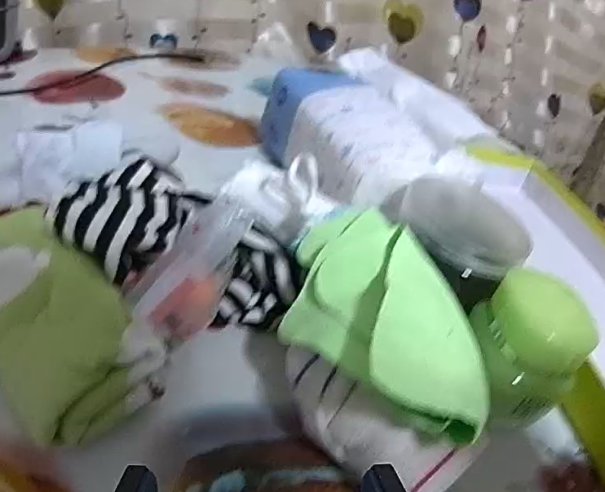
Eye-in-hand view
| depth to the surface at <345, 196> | 26.5 centimeters |
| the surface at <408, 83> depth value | 31.7 centimeters |
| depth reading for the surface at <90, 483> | 14.6 centimeters |
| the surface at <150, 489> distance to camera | 10.3 centimeters |
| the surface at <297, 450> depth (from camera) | 17.9 centimeters |
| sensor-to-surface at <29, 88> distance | 39.0 centimeters |
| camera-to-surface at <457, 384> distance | 15.2 centimeters |
